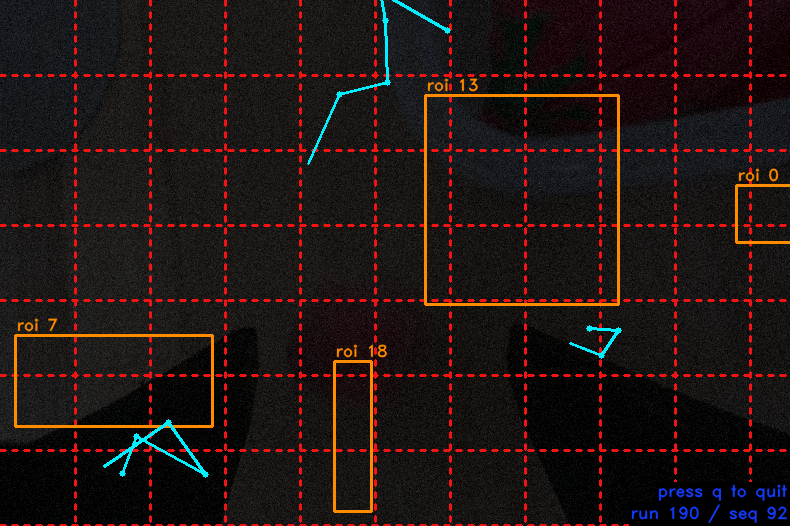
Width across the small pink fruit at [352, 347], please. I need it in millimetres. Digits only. 28
